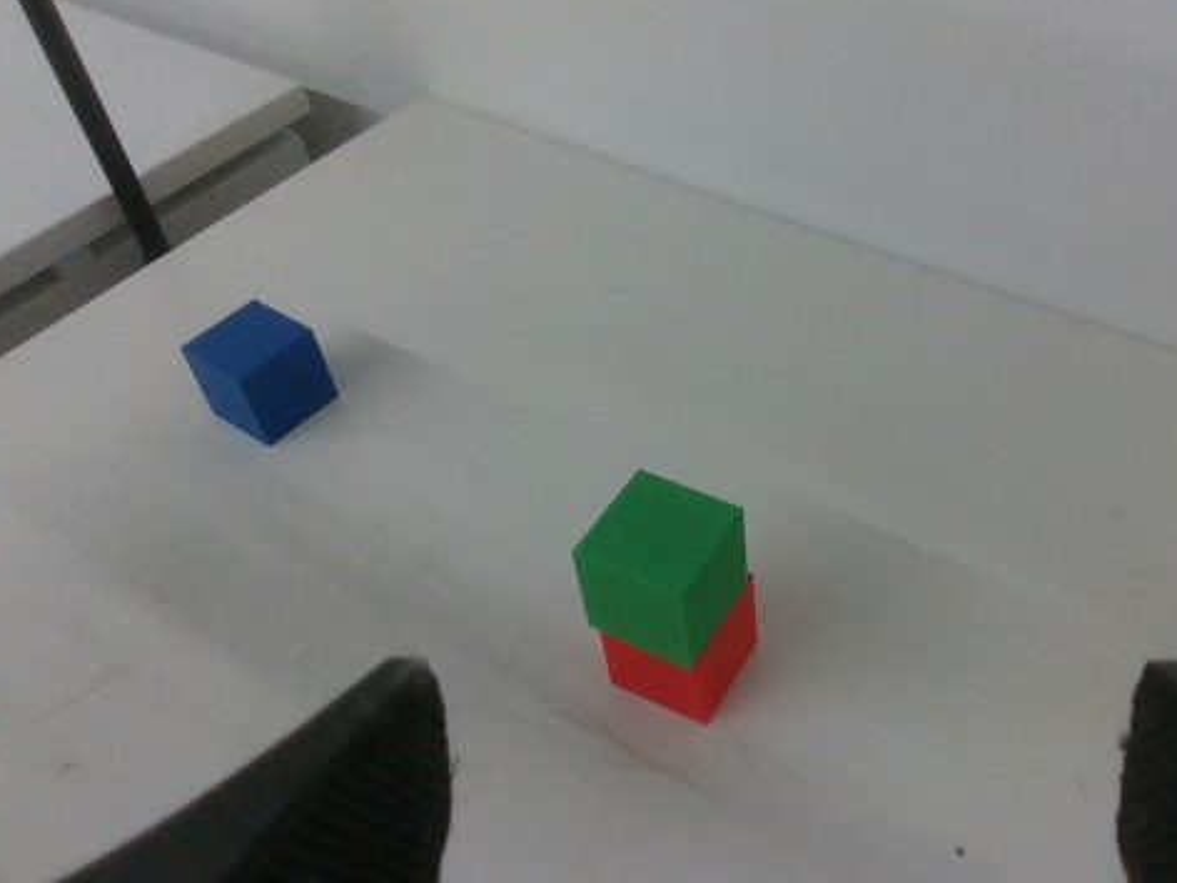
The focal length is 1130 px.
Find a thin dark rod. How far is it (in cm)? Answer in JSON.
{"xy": [93, 115], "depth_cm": 73.4}
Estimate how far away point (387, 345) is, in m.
0.684
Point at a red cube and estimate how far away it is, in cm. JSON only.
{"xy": [699, 687], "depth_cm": 48.2}
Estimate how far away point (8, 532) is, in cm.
59.5
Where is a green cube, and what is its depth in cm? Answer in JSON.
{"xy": [662, 554], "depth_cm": 44.3}
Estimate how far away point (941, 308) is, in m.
0.693
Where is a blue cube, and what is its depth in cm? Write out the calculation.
Pixel: (258, 370)
Edge pixels: (227, 318), (298, 424)
Size in pixels = √((298 - 227)² + (424 - 318)²) = 128 px
Physical size ≈ 6.7 cm
Depth = focal length × physical size / size in pixels = 1130 × 6.7 / 128 = 59.1 cm
